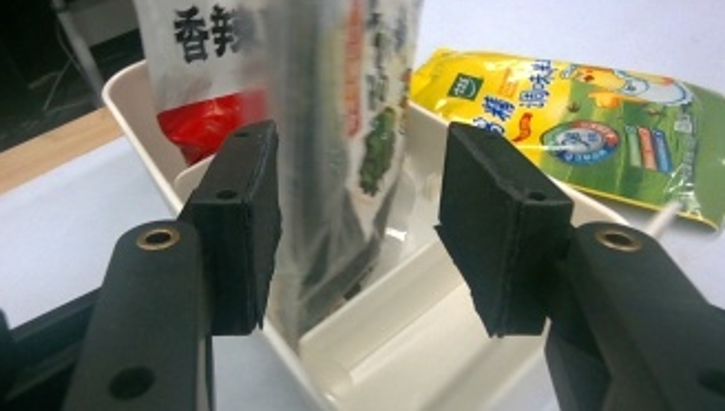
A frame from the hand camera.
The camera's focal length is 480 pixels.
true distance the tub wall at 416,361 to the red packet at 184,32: 0.187 metres
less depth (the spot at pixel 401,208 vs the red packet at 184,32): The red packet at 184,32
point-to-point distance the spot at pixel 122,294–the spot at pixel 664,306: 0.070 metres
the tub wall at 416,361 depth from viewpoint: 0.217 metres
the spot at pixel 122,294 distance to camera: 0.062 metres
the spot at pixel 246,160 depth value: 0.090 metres
